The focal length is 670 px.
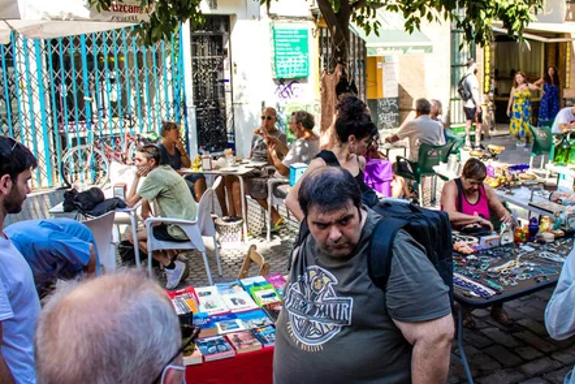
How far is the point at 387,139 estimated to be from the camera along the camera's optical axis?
10.5 metres

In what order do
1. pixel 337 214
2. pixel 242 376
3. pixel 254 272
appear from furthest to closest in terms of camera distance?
pixel 254 272
pixel 242 376
pixel 337 214

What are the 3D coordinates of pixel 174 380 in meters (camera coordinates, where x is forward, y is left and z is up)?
(1.43, 0.24, -0.40)

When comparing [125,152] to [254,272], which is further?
[125,152]

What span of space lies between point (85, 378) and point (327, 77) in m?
6.08

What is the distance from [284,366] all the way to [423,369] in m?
0.57

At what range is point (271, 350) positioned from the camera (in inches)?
137

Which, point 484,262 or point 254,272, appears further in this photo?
point 254,272

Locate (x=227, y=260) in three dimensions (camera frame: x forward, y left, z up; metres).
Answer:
(7.45, 0.67, -0.77)

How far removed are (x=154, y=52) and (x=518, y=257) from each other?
8988 millimetres

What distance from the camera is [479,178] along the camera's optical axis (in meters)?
5.44

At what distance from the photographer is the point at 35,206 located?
8991 millimetres

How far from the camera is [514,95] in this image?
51.9 ft

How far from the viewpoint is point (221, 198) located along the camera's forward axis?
29.8 ft

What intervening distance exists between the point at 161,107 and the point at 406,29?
6022mm

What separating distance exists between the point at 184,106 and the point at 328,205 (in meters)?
10.8

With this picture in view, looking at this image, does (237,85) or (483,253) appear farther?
(237,85)

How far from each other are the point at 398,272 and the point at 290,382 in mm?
630

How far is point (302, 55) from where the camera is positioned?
1425 centimetres

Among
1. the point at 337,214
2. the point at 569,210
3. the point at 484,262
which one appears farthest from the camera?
the point at 569,210

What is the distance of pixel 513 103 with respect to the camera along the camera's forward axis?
52.4 feet

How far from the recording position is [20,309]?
2459 millimetres

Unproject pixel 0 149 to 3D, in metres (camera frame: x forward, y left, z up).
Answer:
(2.51, 1.06, 0.16)
